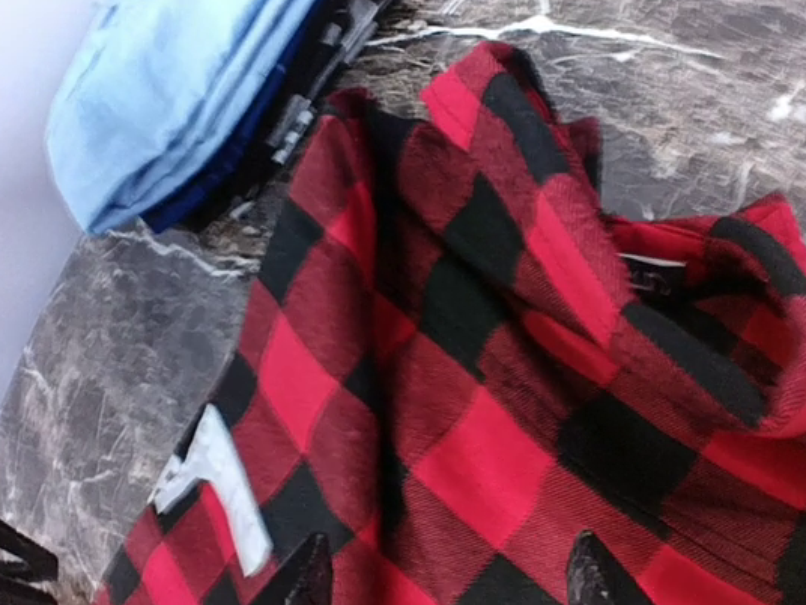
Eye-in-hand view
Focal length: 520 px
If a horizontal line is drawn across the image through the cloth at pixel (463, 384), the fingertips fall below it.
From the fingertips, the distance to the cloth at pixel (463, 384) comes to 8 cm.
